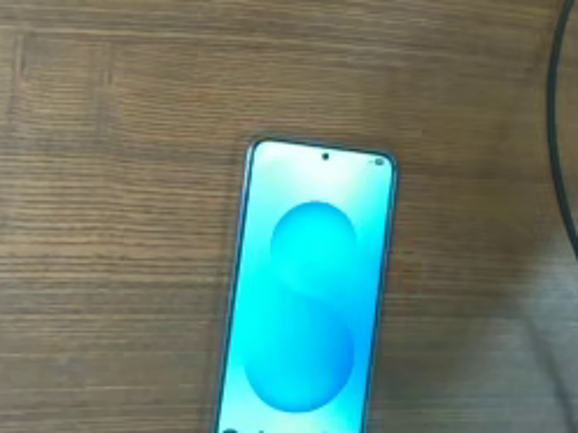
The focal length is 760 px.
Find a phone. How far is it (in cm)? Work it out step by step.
Location: (322, 187)
Opposite edges: (231, 300), (377, 319)
Span in the image = sqrt((377 - 231)^2 + (319 - 300)^2) = 147 px
True span: about 6.8 cm
Distance = focal length * true span / span in the image = 760 * 6.8 / 147 = 35.2 cm
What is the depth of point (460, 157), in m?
0.370
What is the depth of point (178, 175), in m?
0.334
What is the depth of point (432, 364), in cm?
36.4
